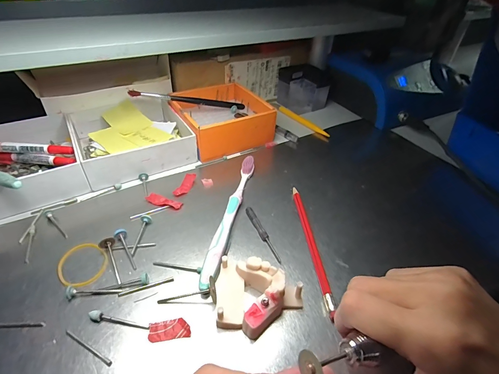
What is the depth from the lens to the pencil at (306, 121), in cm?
46.8
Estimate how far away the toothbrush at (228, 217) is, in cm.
29.6
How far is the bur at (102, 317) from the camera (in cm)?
21.1
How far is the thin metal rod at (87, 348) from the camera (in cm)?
19.7
